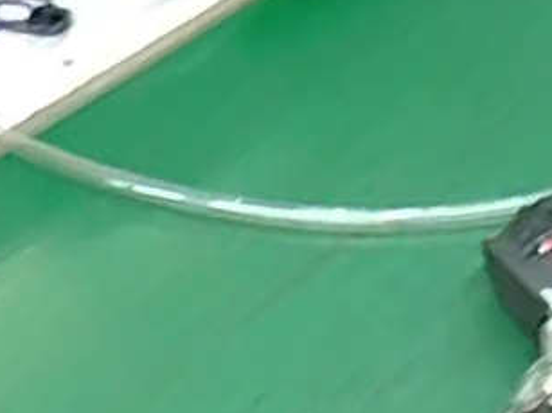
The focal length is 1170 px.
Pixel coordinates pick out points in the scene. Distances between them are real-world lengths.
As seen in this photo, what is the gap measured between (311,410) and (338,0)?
31.3 cm

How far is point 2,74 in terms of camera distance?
1.554 feet

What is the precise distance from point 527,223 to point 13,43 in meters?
0.226

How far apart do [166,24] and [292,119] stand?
0.581 ft

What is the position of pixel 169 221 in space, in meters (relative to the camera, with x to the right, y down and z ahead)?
(-0.039, 0.005, 0.441)

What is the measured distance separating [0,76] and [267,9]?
0.205 m

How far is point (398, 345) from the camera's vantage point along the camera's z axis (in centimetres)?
39.4

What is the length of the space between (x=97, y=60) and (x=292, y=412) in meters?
0.174

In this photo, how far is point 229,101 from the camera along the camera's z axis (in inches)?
25.48

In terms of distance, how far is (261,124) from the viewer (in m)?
0.655

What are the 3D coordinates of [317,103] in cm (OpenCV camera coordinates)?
(2.4, -5.8, 65.9)

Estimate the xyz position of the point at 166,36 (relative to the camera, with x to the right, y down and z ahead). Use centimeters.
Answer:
(-4.5, -7.0, 48.3)

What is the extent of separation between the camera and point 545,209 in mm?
389

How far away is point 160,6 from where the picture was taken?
0.497 m

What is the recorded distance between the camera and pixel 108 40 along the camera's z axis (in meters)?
0.486

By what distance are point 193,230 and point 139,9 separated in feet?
0.369

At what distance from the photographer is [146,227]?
442 millimetres

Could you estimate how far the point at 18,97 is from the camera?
0.467 m
